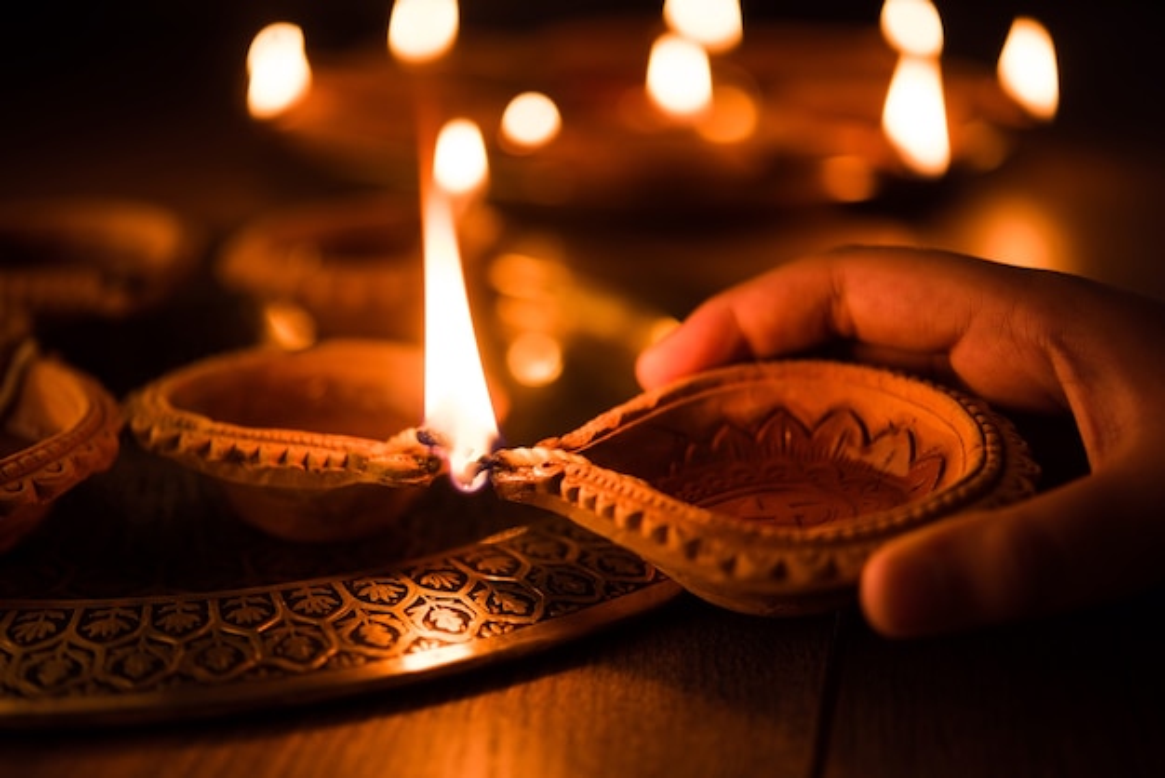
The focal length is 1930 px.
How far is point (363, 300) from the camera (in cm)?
44.5
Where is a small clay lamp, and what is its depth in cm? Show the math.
Location: (298, 432)
Edge pixels: (127, 414), (440, 462)
Apparent span = sqrt((440 - 127)^2 + (462 - 414)^2) = 317 px
Physical span: about 5.7 cm
Distance = focal length * physical span / apparent span = 1930 * 5.7 / 317 = 34.7 cm
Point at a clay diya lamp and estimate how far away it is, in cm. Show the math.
Location: (775, 477)
Edge pixels: (499, 492), (1028, 458)
Apparent span = sqrt((1028 - 499)^2 + (492 - 458)^2) = 530 px
Physical span: about 9.1 cm
Distance = focal length * physical span / apparent span = 1930 * 9.1 / 530 = 33.1 cm
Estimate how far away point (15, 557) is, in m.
0.343
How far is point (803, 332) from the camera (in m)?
0.367
